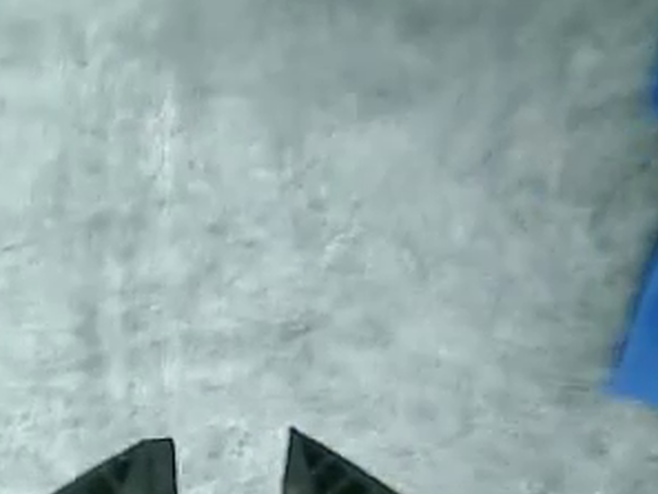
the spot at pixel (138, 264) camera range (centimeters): 20
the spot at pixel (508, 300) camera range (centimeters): 21
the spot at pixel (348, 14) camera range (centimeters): 19
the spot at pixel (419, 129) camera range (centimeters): 20
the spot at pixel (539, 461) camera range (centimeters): 22
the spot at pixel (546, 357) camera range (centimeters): 22
